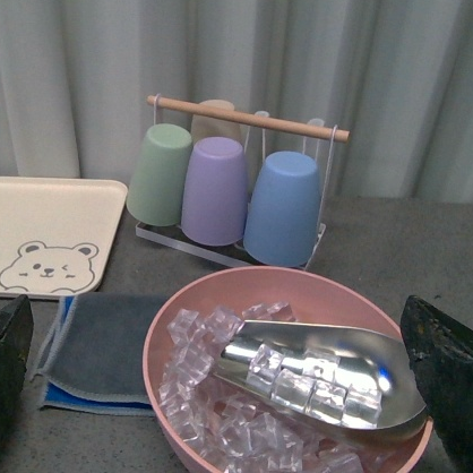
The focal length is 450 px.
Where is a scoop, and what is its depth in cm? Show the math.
Pixel: (370, 360)
Endpoints: (307, 424), (345, 327)
Apparent size = √((345 − 307)² + (424 − 327)²) = 104 px
Actual size ≈ 7.6 cm
Distance from the camera = focal length × actual size / apparent size = 450 × 7.6 / 104 = 32.9 cm
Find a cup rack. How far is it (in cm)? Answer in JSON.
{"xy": [169, 235], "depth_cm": 60.4}
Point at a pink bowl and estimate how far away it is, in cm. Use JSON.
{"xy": [318, 300], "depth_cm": 39.4}
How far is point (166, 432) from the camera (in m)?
0.278
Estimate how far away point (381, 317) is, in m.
0.350
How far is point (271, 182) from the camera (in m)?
0.449
